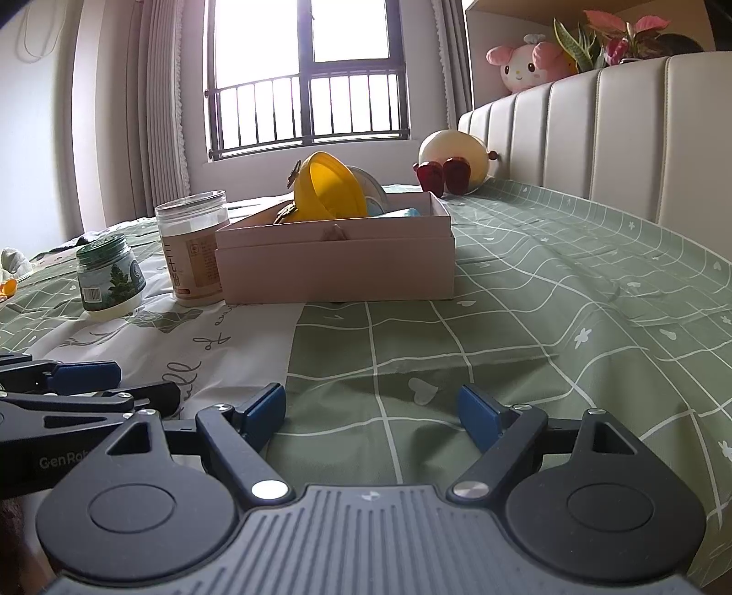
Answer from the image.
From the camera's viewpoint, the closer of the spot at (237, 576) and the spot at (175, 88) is the spot at (237, 576).
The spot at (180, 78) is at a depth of 1712 mm.
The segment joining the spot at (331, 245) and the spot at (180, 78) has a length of 2526 mm.
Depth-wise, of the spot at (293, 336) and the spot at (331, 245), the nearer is the spot at (293, 336).
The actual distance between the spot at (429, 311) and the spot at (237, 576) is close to 222 mm.
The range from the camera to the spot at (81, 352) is 217 mm.
